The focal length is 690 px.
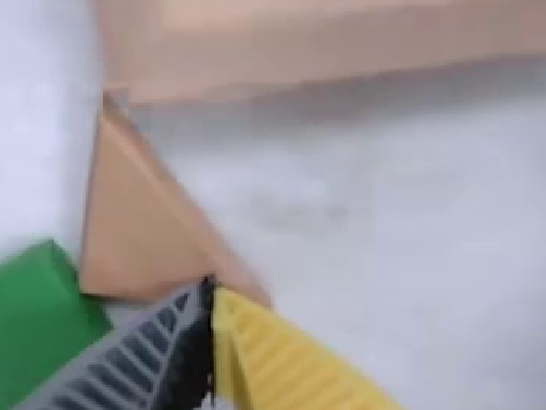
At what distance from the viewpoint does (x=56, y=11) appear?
4.26 inches

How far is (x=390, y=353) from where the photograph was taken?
0.130 m

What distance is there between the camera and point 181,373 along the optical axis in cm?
10.5

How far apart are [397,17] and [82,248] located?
0.213ft

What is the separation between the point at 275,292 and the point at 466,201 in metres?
0.037

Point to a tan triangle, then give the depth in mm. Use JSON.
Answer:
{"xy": [139, 219], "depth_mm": 117}

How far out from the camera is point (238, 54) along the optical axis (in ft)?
0.366

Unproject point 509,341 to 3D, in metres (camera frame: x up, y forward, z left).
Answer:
(-0.025, 0.131, -0.043)

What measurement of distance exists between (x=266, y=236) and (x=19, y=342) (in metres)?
0.046

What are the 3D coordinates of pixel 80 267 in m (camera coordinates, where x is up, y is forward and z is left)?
(-0.011, 0.120, 0.033)

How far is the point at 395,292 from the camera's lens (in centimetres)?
12.7

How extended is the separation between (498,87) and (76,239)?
0.076 m

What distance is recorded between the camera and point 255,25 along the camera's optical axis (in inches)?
4.34

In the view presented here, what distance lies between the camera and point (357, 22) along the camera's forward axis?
0.362 feet

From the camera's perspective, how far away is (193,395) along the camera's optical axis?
0.362 ft
